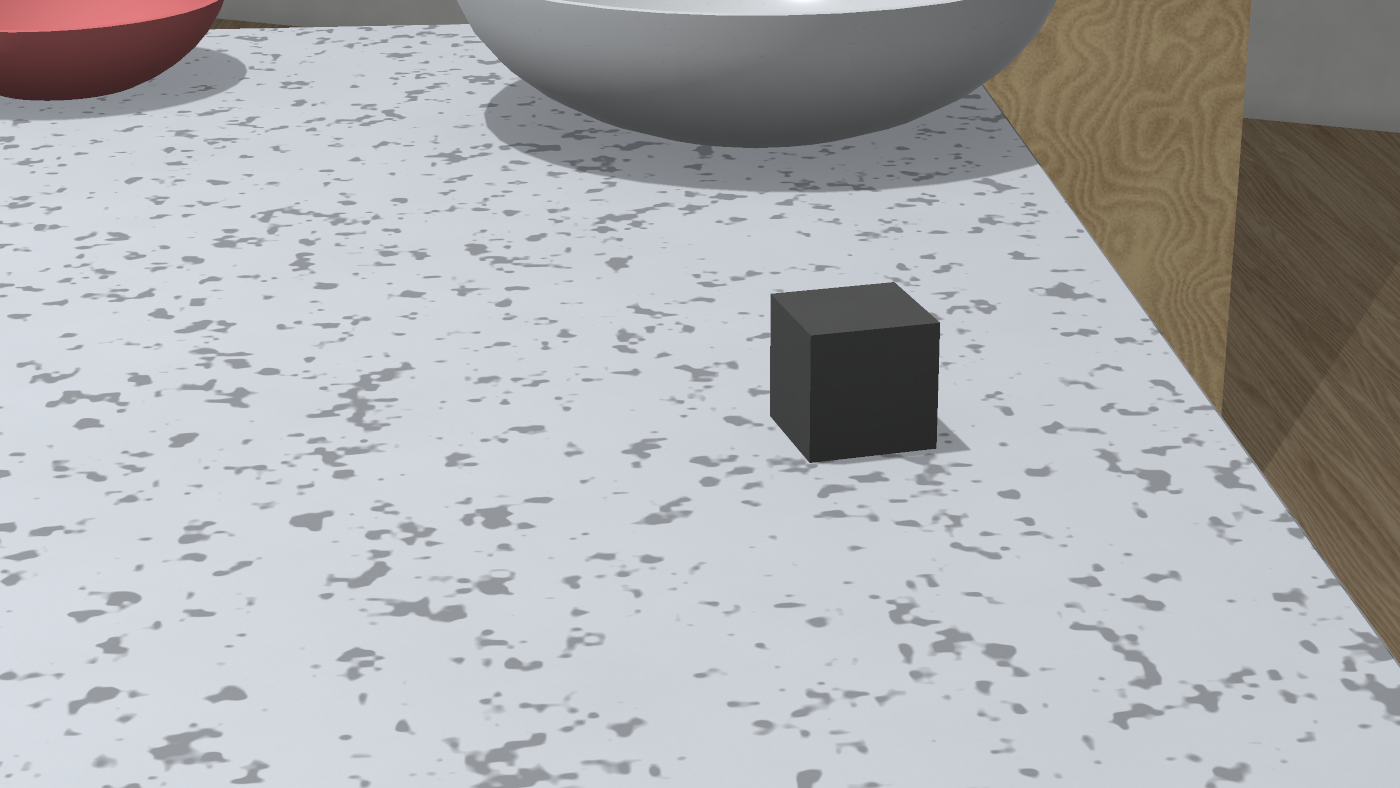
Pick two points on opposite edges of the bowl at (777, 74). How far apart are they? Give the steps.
Physical size: about 14.1 cm
Opposite edges: (515, 74), (996, 74)
Apparent size = 996 - 515 = 481 px
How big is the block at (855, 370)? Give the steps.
Physical size: about 3.8 cm
Opposite edges: (855, 286), (855, 457)
Apparent size = 457 - 286 = 171 px
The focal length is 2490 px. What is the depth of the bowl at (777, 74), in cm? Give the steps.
Depth = focal length * physical size / apparent size = 2490 * 14.1 / 481 = 73.0 cm
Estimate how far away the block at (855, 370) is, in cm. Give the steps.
Depth = focal length * physical size / apparent size = 2490 * 3.8 / 171 = 55.3 cm
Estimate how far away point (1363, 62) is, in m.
4.09
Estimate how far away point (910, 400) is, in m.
0.51
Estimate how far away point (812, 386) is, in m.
0.51
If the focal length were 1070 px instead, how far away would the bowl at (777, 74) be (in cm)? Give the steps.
Depth = focal length * physical size / apparent size = 1070 * 14.1 / 481 = 31.4 cm
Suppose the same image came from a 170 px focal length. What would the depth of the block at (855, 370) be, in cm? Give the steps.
Depth = focal length * physical size / apparent size = 170 * 3.8 / 171 = 3.8 cm
